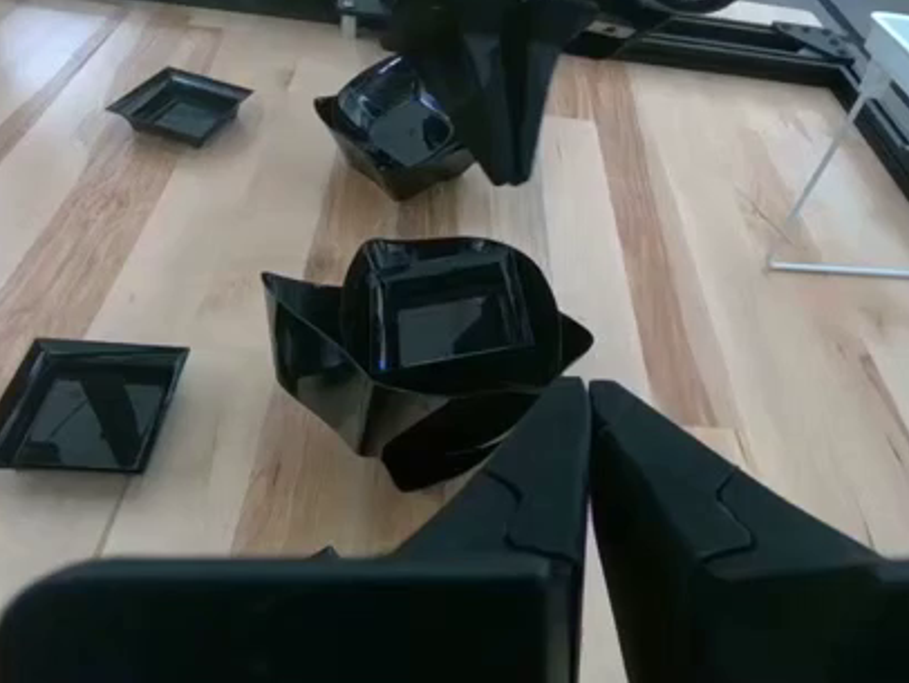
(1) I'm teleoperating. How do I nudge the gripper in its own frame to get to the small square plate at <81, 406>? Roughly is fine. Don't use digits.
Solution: Left: nineteen centimetres, down: nine centimetres, forward: sixteen centimetres
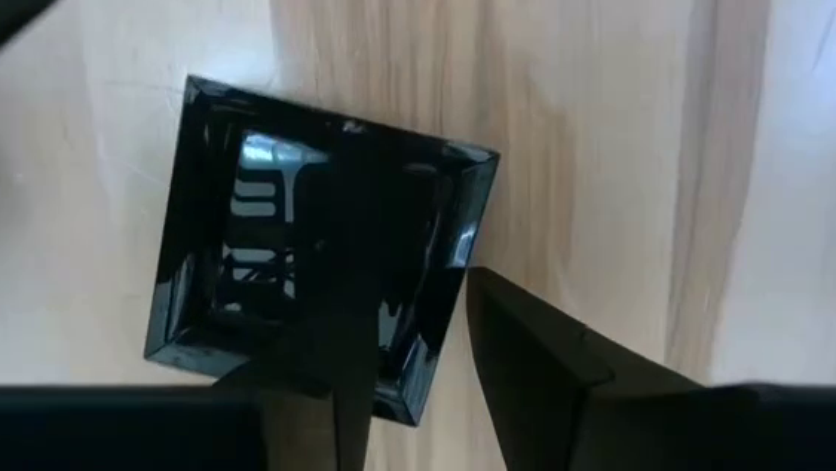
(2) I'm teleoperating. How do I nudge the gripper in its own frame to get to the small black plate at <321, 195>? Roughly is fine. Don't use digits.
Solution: Left: two centimetres, up: two centimetres, forward: zero centimetres
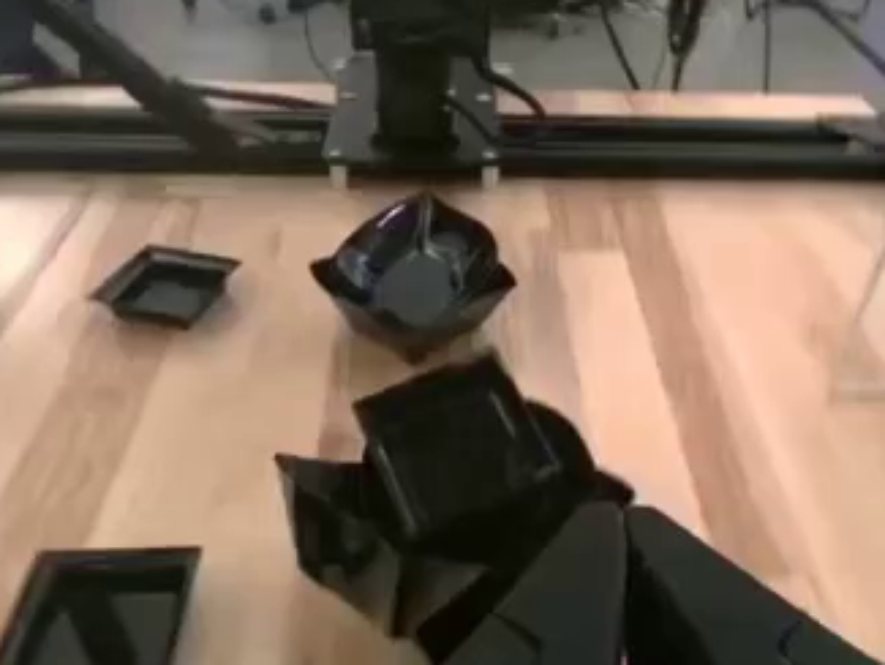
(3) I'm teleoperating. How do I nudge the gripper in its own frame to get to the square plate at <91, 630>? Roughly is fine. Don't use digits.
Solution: Left: eighteen centimetres, down: fourteen centimetres, forward: eighteen centimetres
